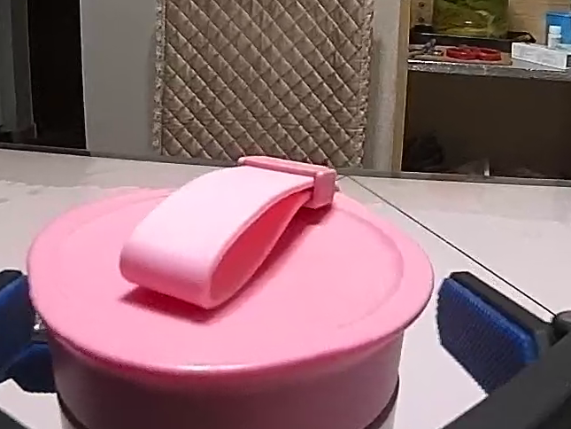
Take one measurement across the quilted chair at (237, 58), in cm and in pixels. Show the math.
Physical span ≈ 39.7 cm
Opposite edges: (155, 54), (370, 65)
Span in pixels = √((370 - 155)² + (65 - 54)²) = 215 px
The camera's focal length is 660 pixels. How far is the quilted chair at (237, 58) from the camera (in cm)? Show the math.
Depth = focal length · physical span / span in pixels = 660 · 39.7 / 215 = 121.9 cm
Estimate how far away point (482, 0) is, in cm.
107.8
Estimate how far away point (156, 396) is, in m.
0.094
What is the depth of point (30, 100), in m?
2.642
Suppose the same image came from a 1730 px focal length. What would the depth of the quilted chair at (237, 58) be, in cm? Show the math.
Depth = focal length · physical span / span in pixels = 1730 · 39.7 / 215 = 319.4 cm
